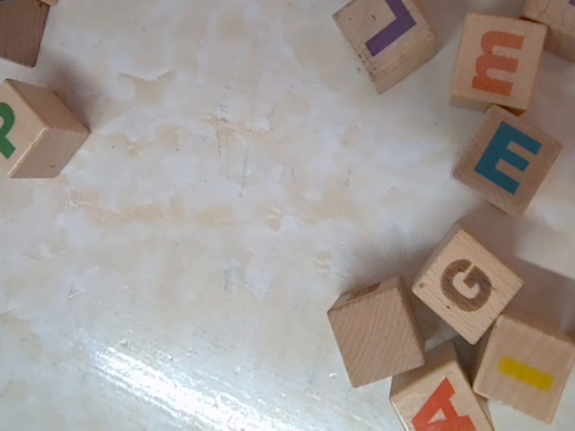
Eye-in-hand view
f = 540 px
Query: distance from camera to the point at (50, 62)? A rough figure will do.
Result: Roughly 27 cm.
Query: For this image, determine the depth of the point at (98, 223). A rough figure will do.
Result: Roughly 27 cm.
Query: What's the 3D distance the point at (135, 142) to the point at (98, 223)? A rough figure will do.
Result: Roughly 4 cm.
